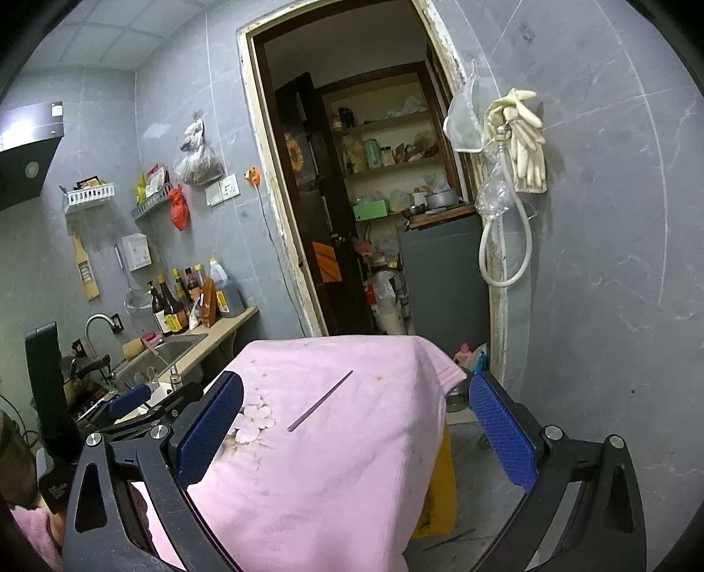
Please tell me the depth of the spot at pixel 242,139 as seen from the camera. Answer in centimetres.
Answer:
83.1 cm.
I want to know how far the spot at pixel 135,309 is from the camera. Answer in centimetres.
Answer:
94.6 cm.
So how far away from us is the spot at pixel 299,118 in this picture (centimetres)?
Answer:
146.6 cm.
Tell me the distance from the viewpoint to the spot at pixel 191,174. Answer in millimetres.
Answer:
822 mm.
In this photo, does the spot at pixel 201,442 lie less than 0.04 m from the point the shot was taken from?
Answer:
No.
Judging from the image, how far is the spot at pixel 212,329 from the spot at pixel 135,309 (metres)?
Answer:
0.455 m.
